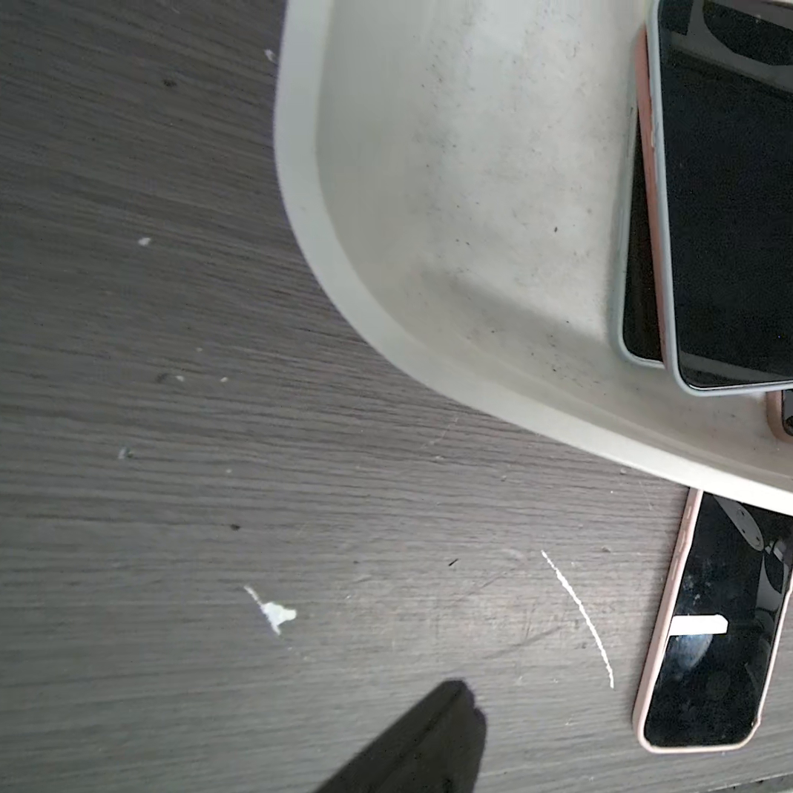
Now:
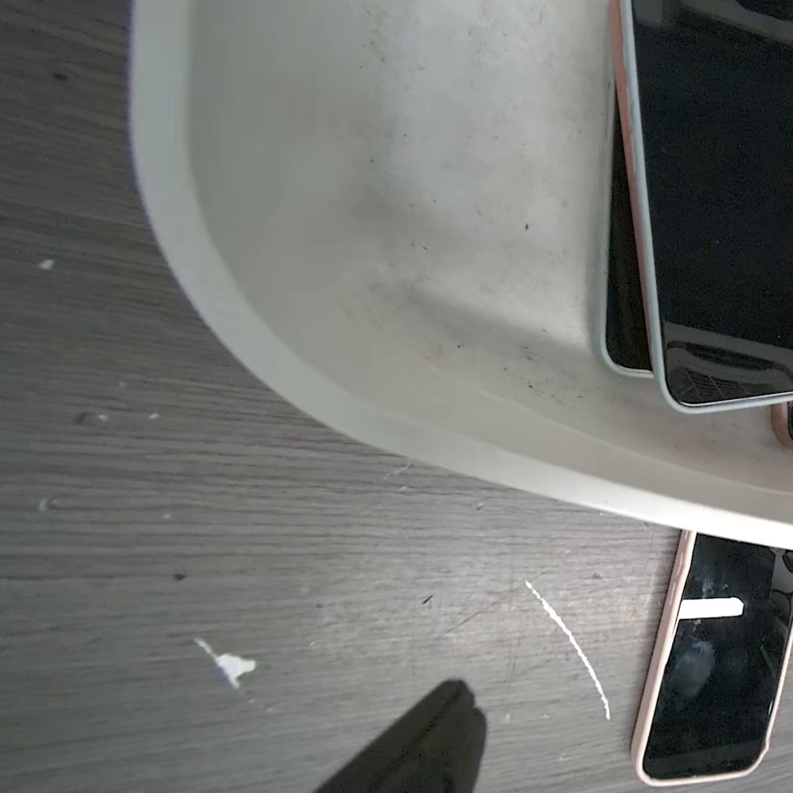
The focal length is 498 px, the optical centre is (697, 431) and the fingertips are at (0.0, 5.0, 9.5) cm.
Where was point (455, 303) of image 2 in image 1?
[491, 292]
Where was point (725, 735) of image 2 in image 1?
[720, 707]
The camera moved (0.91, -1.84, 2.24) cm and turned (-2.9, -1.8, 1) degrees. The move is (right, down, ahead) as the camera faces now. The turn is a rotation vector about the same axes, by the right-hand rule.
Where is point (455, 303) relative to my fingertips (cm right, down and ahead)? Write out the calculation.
Match in image 1: (491, 292)
Lens distortion: small
Corrected for the turn = (491, 292) rotated by (2.9, 1.8, -1) degrees = (504, 270)
Parallax in x = 504 − 455 = 49 px
Pixels from centre = 504 − 697 = -193 px
Depth = (focal length × move right − pixels from centre × move ahead) ÷ parallax = (498 × 0.91 − (-193) × 2.24) ÷ 49 = (453.18 − (-432.32)) ÷ 49 = 885.5 ÷ 49 = 18.1 cm
Right of the camera ≈ -8.8 cm
Down from the camera ≈ -4.4 cm
From the fingertips = (right, down, depth) − fingertips = (-8.8, -4.4, 18.1) − (0.0, 5.0, 9.5) = (-8.8, -9.4, 8.6) cm
Between the fingers? no
